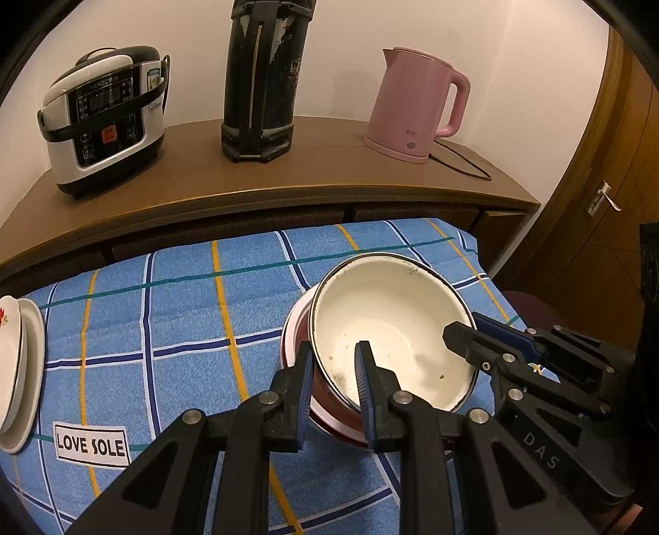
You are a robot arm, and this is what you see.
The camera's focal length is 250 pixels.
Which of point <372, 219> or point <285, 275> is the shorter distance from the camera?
That's point <285, 275>.

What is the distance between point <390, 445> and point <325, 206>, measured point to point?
My estimate is 31.5 cm.

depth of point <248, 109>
25.6 cm.

